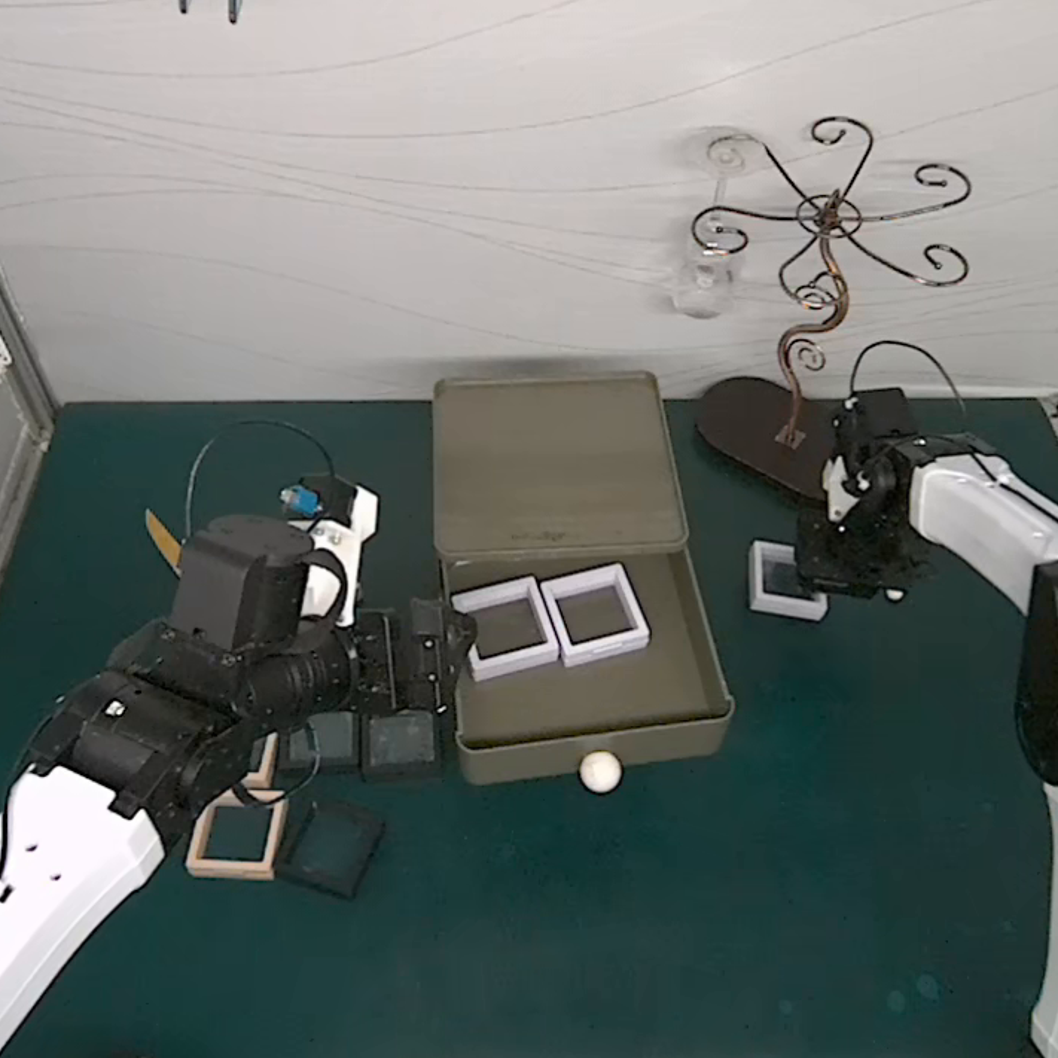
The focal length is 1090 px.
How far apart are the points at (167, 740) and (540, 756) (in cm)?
31.8
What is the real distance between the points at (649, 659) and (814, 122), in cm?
52.5
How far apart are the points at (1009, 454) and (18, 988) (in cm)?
109.3
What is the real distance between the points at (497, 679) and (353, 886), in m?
0.21
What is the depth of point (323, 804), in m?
0.92
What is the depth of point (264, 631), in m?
0.57
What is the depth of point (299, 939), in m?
0.90
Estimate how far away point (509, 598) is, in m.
0.88
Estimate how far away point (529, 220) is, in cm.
109.7
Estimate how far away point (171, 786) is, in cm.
50.4
